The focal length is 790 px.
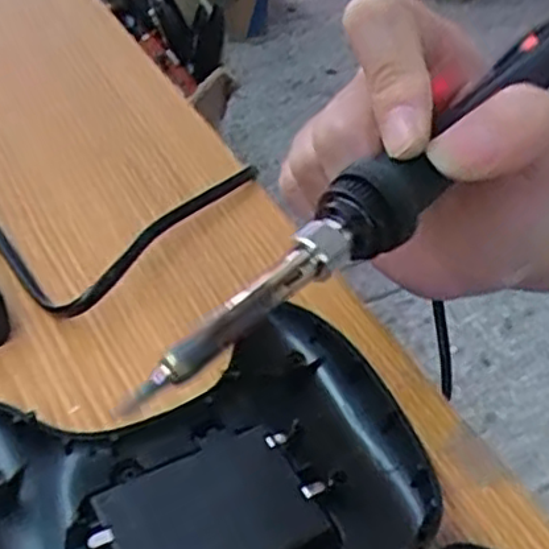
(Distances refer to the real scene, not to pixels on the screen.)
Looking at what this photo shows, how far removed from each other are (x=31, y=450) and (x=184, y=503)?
0.04 m

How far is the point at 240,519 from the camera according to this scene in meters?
0.20

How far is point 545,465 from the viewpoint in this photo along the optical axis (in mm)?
1178

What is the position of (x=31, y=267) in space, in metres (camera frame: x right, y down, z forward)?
(-0.087, -0.003, 0.278)

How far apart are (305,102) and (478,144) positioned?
1843 mm

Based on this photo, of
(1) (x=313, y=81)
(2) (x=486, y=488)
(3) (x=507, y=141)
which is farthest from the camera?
(1) (x=313, y=81)

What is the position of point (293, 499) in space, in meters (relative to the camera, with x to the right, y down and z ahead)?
(0.005, 0.058, 0.206)

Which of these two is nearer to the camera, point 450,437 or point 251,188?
point 450,437

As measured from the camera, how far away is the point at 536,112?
0.648ft

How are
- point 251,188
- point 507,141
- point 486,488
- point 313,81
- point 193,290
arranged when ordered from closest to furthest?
point 507,141
point 486,488
point 193,290
point 251,188
point 313,81

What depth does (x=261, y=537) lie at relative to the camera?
19.7 centimetres

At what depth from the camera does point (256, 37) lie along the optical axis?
2152 millimetres

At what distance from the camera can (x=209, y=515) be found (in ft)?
0.66

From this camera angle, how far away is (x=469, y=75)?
22.7 cm

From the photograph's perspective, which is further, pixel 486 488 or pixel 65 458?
pixel 486 488

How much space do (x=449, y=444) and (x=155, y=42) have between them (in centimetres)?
80.1

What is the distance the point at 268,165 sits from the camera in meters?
1.72

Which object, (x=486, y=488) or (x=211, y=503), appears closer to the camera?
(x=211, y=503)

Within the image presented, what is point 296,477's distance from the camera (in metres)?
0.21

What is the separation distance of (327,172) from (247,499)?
0.09m

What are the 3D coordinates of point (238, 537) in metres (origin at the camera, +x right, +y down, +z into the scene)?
(-0.009, 0.065, 0.197)

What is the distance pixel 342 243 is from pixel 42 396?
107mm

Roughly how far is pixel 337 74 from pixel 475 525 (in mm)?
2005
